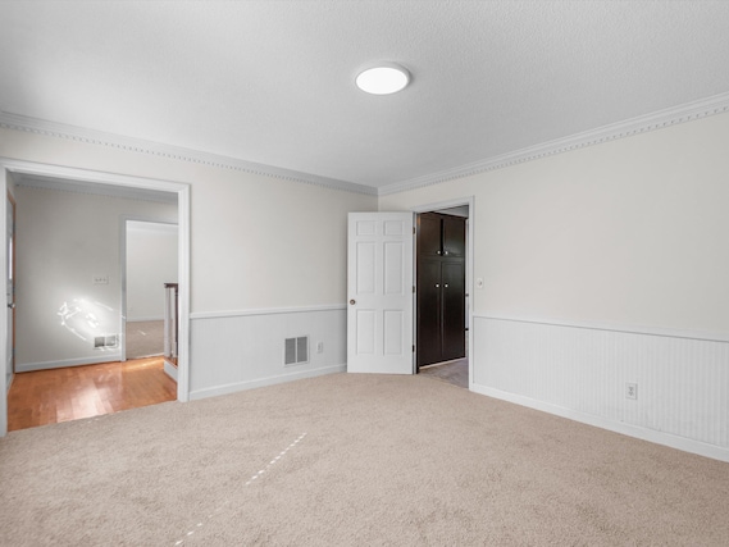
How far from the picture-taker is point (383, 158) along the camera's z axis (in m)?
4.02

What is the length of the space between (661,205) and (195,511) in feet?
11.8

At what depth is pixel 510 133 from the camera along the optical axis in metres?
3.34

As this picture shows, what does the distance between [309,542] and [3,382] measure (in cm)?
273

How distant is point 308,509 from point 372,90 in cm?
242

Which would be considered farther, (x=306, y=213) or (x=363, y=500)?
(x=306, y=213)

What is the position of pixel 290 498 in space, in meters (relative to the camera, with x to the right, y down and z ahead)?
(-0.40, 1.21, 2.12)

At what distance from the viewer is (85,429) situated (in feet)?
10.00

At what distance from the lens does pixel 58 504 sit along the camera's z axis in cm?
206

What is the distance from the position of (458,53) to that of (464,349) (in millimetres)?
4473

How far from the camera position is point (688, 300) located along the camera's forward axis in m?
2.81

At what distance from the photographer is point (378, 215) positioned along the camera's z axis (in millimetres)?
4905

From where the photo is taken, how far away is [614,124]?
3114mm

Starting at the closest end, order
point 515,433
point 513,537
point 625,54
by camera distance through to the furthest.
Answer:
point 513,537 < point 625,54 < point 515,433

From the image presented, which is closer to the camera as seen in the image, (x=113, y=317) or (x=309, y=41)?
(x=309, y=41)

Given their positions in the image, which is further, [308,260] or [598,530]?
[308,260]

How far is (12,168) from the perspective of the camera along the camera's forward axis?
2997 mm

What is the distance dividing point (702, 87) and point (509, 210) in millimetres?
1637

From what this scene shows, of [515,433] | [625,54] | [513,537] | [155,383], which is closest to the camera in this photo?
[513,537]

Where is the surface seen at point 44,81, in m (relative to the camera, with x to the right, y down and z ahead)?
(-1.98, -1.19, 2.42)

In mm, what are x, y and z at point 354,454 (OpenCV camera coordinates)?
(-70, 1210, 2658)

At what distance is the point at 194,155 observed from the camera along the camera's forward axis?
3.78 meters

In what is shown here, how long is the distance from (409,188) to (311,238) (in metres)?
1.36
